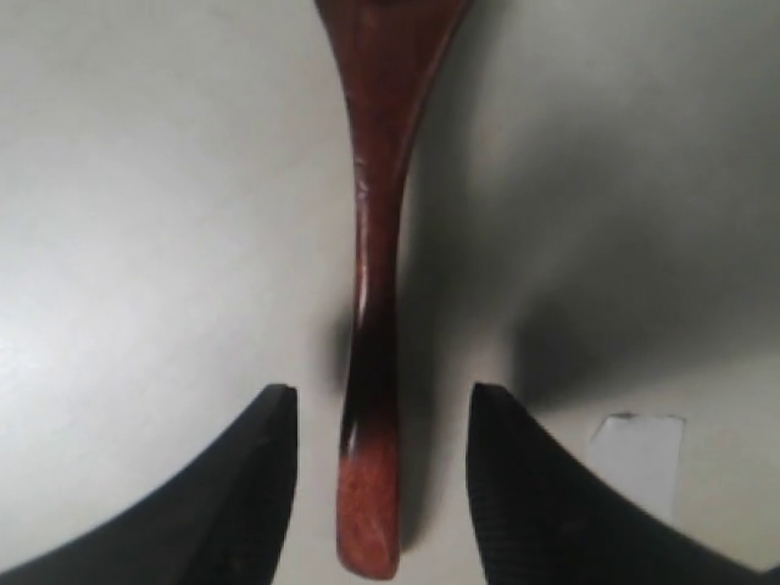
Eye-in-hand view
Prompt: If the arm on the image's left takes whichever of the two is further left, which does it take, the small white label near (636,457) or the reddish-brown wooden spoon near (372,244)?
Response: The reddish-brown wooden spoon

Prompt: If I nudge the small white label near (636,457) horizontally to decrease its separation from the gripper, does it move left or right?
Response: Left

